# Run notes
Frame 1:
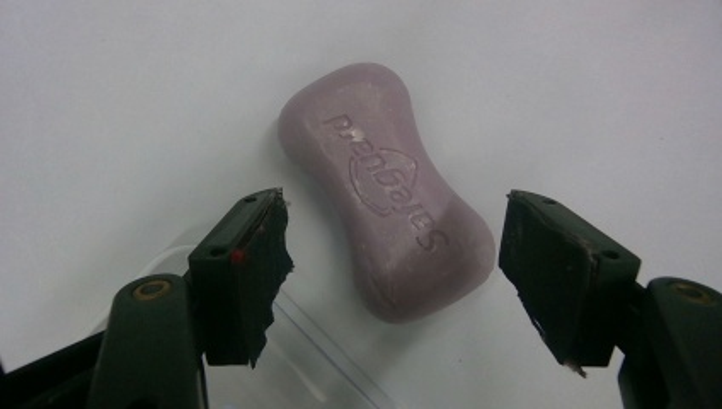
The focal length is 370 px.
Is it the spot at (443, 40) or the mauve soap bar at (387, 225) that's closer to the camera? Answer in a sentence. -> In this photo, of the spot at (443, 40) and the mauve soap bar at (387, 225), the one closer to the camera is the mauve soap bar at (387, 225).
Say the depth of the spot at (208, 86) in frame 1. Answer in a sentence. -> The camera depth at the spot at (208, 86) in frame 1 is 16.5 centimeters.
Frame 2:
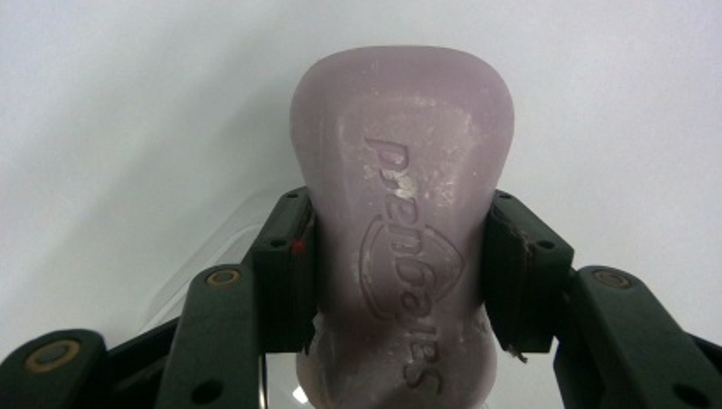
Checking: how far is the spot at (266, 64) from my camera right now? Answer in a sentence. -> Seen from the camera, the spot at (266, 64) lies at a depth of 14.5 centimeters.
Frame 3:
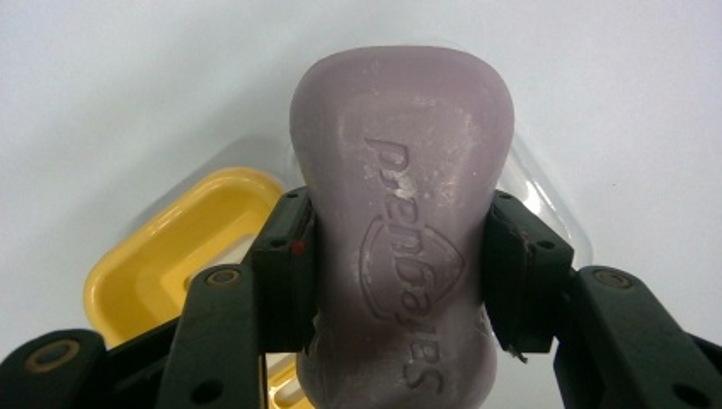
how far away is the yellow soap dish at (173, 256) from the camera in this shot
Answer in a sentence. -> The image puts the yellow soap dish at (173, 256) at a depth of 16.7 centimeters.
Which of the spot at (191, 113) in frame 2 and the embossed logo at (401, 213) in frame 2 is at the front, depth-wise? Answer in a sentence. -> Between the spot at (191, 113) in frame 2 and the embossed logo at (401, 213) in frame 2, the one closer to the camera is the embossed logo at (401, 213) in frame 2.
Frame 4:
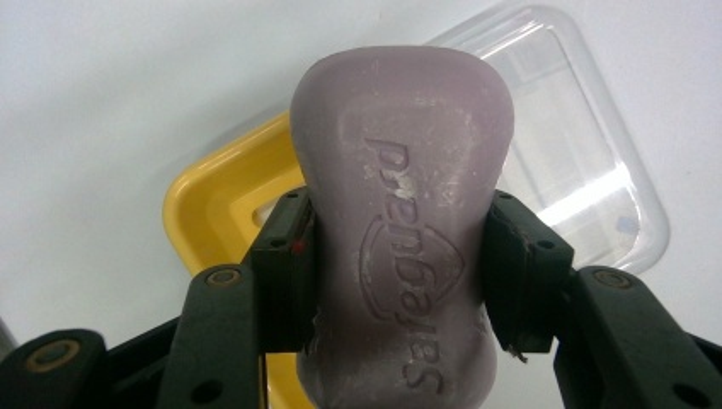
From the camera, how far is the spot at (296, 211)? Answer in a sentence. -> The spot at (296, 211) appears at a camera distance of 8.8 centimeters.
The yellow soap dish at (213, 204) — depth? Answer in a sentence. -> The depth of the yellow soap dish at (213, 204) is 15.8 centimeters.
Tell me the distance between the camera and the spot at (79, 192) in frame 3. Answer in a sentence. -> The distance from the camera to the spot at (79, 192) in frame 3 is 17.7 centimeters.
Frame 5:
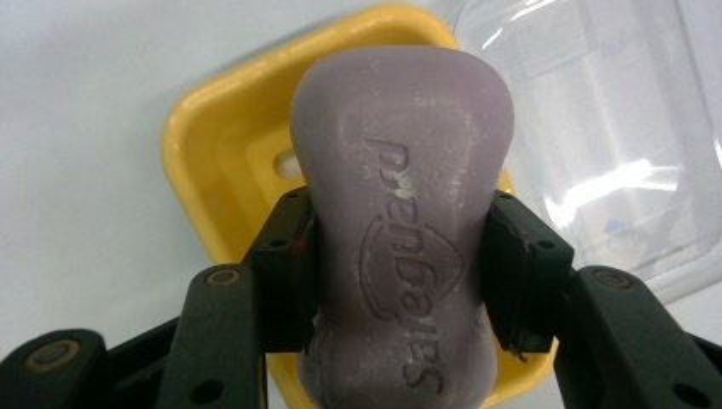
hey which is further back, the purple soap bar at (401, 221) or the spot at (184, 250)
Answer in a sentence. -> Between the purple soap bar at (401, 221) and the spot at (184, 250), the more distant from the lens is the spot at (184, 250).
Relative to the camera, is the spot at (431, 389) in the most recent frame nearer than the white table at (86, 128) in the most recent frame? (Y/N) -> Y
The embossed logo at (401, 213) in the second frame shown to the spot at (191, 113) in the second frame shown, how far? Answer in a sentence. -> The actual distance between the embossed logo at (401, 213) in the second frame shown and the spot at (191, 113) in the second frame shown is close to 11.0 centimeters.
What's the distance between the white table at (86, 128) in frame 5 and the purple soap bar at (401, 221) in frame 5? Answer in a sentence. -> Going straight from the white table at (86, 128) in frame 5 to the purple soap bar at (401, 221) in frame 5 covers 12.8 centimeters.
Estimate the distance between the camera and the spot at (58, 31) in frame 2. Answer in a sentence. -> From the lens, the spot at (58, 31) in frame 2 is about 14.2 centimeters away.
